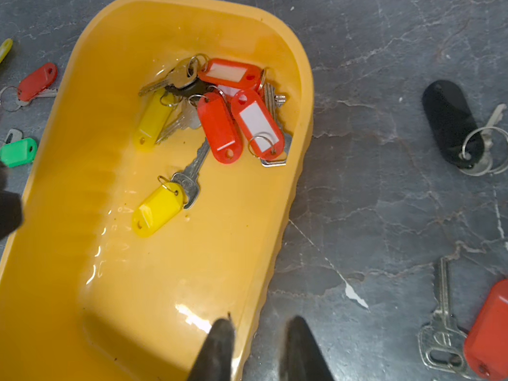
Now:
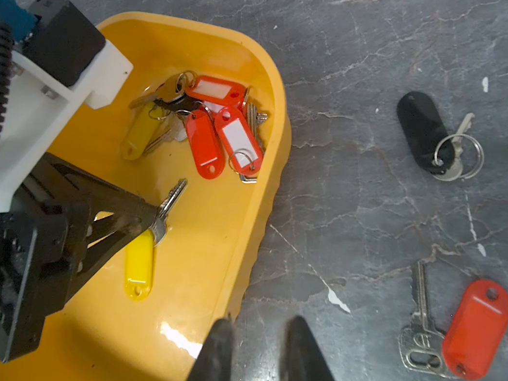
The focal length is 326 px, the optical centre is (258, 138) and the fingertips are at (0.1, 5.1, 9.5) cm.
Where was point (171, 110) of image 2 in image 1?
[183, 96]
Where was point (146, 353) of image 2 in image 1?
[170, 345]
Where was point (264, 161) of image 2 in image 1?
[292, 143]
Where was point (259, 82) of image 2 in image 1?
[278, 63]
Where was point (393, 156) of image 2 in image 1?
[417, 148]
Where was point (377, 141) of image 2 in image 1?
[399, 132]
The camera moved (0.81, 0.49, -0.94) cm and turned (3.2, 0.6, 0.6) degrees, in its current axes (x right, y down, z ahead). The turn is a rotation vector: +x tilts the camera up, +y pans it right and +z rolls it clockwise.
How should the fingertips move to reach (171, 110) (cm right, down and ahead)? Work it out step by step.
Same point in image 1: (183, 96)
Lens distortion: small
Corrected for the turn = (183, 96) rotated by (-3.2, -0.6, -0.6) degrees = (179, 115)
Disparity in x = 179 - 171 = 8 px, too small to triangulate
Depth ≈ 25.7 cm
Right of the camera = (x - centre x) * depth / focal length = (171 - 258) * 25.7 / 326 = -6.9 cm
Down from the camera = (y - centre y) * depth / focal length = (110 - 138) * 25.7 / 326 = -2.2 cm
From the fingertips = (right, down, depth) - fingertips = (-6.9, -2.2, 25.7) - (0.1, 5.1, 9.5) = (-7.0, -7.3, 16.2) cm
Between the fingers? no
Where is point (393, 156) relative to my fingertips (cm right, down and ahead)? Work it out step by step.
Same point in image 1: (417, 148)
Lens distortion: small
Corrected for the turn = (417, 148) rotated by (-3.2, -0.6, -0.6) degrees = (413, 165)
Disparity in x = 413 - 393 = 20 px
Pixels from centre = 413 - 258 = 155 px
Depth = (focal length * move right - pixels from centre * move ahead) / disparity = (326 * 0.81 - 155 * (-0.94)) / 20 = (264.06 - (-145.7)) / 20 = 409.76 / 20 = 20.5 cm
Right of the camera = (x - centre x) * depth / focal length = (393 - 258) * 20.5 / 326 = 8.5 cm
Down from the camera = (y - centre y) * depth / focal length = (156 - 138) * 20.5 / 326 = 1.1 cm
From the fingertips = (right, down, depth) - fingertips = (8.5, 1.1, 20.5) - (0.1, 5.1, 9.5) = (8.4, -4.0, 11.0) cm
Between the fingers? no
